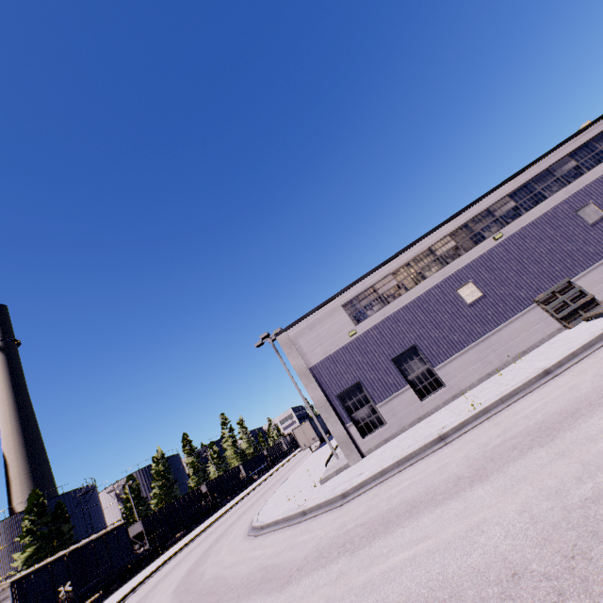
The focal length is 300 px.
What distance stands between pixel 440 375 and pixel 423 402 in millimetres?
1624

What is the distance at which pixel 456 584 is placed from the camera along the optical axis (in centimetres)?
421

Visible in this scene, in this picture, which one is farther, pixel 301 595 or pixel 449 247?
pixel 449 247

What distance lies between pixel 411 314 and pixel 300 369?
22.3 ft

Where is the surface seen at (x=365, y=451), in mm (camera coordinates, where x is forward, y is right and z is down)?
(15117, 3189, 7535)

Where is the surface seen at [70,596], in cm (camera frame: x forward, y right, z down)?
(2045, -1569, 2004)

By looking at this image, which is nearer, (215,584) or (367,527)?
(367,527)

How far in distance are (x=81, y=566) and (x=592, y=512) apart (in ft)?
136

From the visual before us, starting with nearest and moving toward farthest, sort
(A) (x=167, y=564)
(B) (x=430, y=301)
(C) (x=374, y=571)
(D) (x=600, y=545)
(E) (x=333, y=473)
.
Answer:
(D) (x=600, y=545) < (C) (x=374, y=571) < (E) (x=333, y=473) < (B) (x=430, y=301) < (A) (x=167, y=564)

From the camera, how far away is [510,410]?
9570 millimetres

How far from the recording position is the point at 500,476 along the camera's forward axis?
6.19 meters

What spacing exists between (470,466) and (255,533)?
1242cm

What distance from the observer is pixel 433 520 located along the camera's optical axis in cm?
615

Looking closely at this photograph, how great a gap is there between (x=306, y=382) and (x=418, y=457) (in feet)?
23.7

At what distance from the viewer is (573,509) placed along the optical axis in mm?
4207

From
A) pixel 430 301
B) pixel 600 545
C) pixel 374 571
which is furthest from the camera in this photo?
pixel 430 301

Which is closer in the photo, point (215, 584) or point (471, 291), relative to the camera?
point (215, 584)

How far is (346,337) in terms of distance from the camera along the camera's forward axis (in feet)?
55.3

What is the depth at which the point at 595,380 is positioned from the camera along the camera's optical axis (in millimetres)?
7785

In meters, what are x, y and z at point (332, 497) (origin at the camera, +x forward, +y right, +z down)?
(11.59, 1.18, 7.55)

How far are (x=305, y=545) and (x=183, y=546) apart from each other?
86.0ft

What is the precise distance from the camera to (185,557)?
73.8 ft

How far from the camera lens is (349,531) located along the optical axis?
27.1 ft
